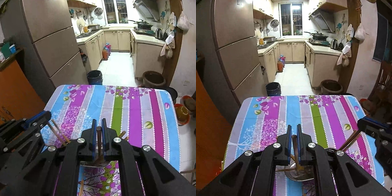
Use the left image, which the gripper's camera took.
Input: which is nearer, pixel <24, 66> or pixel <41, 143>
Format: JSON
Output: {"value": "pixel <41, 143>"}
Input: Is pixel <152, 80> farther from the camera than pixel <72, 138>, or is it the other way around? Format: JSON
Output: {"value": "pixel <152, 80>"}
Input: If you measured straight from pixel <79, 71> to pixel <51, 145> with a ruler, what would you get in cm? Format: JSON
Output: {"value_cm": 99}
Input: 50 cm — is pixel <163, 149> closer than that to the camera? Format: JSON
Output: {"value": true}
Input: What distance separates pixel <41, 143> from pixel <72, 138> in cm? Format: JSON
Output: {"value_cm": 33}
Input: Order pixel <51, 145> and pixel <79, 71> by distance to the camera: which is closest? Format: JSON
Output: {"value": "pixel <51, 145>"}
